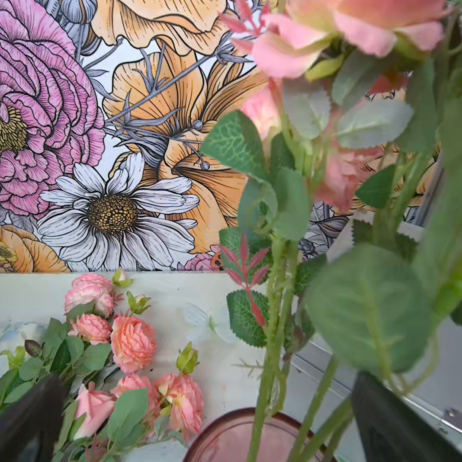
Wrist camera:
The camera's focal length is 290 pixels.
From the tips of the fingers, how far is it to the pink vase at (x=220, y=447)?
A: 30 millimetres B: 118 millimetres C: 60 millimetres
B: 118 millimetres
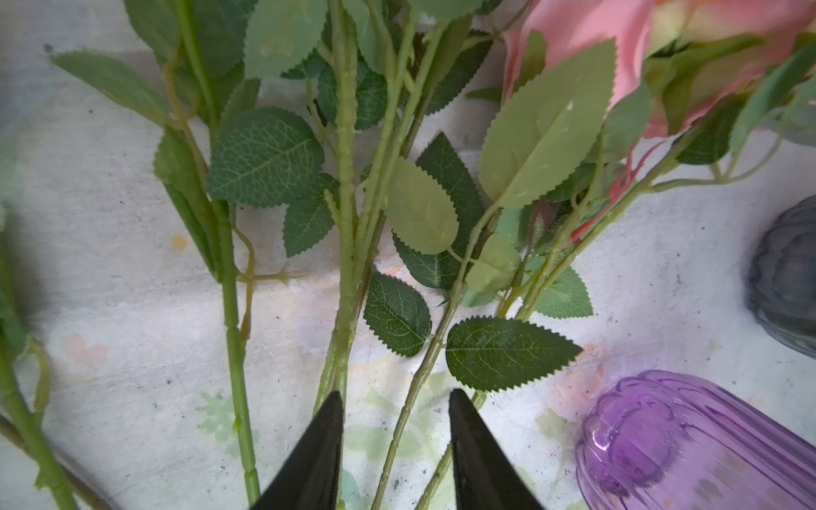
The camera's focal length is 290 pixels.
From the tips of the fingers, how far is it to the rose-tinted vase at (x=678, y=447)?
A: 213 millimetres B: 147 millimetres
B: 147 millimetres
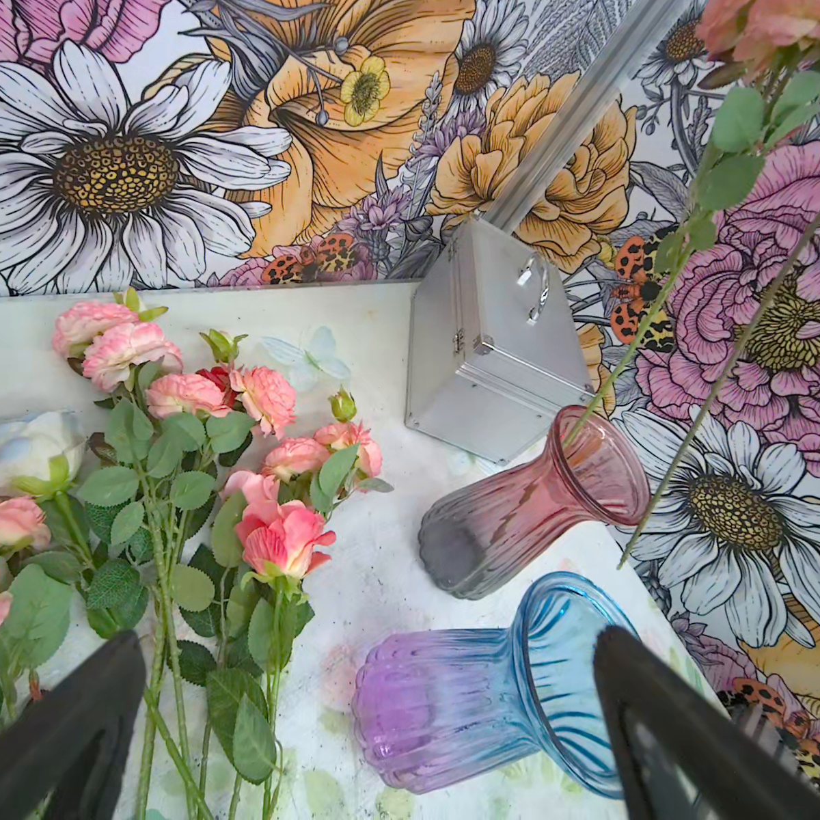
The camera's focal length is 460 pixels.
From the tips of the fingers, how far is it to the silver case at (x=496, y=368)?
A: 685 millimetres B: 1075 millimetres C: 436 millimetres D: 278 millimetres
C: 436 millimetres
